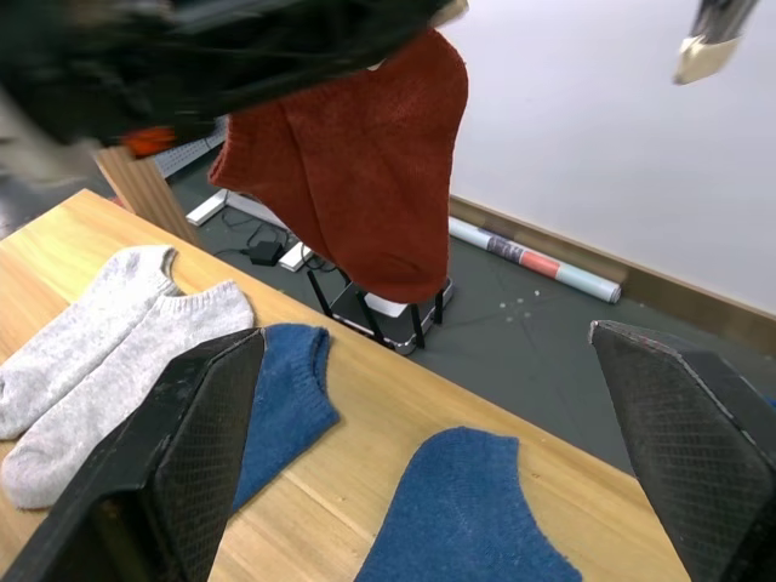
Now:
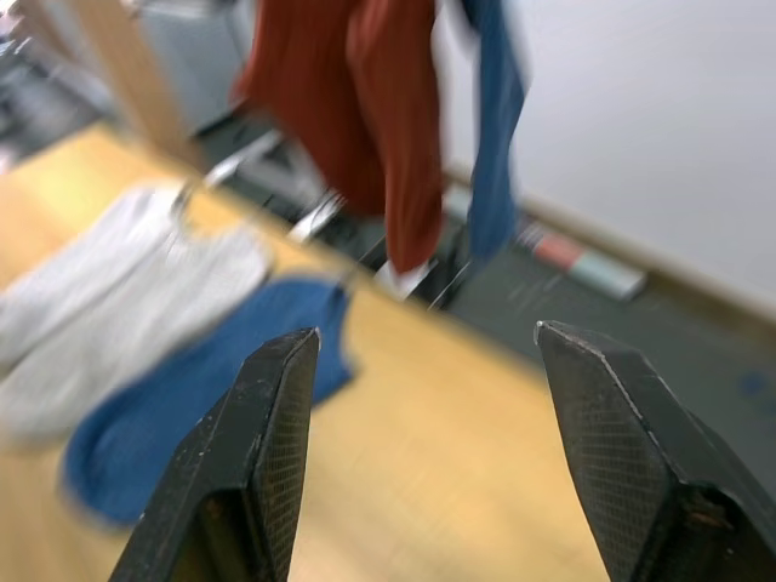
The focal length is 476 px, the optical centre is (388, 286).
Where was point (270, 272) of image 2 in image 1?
[257, 323]
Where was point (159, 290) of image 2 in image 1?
[154, 348]
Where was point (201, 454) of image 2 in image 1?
on the gripper
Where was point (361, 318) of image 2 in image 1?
[345, 361]
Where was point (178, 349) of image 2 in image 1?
hidden
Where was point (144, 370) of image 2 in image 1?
hidden
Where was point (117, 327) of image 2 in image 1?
[117, 388]
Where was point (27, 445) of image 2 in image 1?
[40, 508]
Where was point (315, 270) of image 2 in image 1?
[300, 318]
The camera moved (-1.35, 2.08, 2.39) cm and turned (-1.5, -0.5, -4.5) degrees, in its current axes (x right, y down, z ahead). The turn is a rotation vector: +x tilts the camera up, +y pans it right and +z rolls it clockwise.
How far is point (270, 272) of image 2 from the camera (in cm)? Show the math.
Match in image 1: (257, 323)
Lens distortion: small
With the camera's turn undone = (257, 323) rotated by (1.5, 0.5, 4.5) degrees = (260, 300)
Disparity in y = 300 - 272 = 28 px
Pixels from centre = 300 - 286 = 14 px
Depth = (focal length * move down - pixels from centre * move ahead) / disparity = (476 * 2.08 - 14 * 2.39) / 28 = (990.08 - 33.46) / 28 = 956.62 / 28 = 34.2 cm
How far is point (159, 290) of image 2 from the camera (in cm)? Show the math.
Match in image 1: (154, 348)
Lens distortion: small
With the camera's turn undone = (154, 348) rotated by (1.5, 0.5, 4.5) degrees = (156, 317)
Disparity in y = 317 - 290 = 27 px
Pixels from centre = 317 - 286 = 31 px
Depth = (focal length * move down - pixels from centre * move ahead) / disparity = (476 * 2.08 - 31 * 2.39) / 27 = (990.08 - 74.09) / 27 = 915.99 / 27 = 33.9 cm
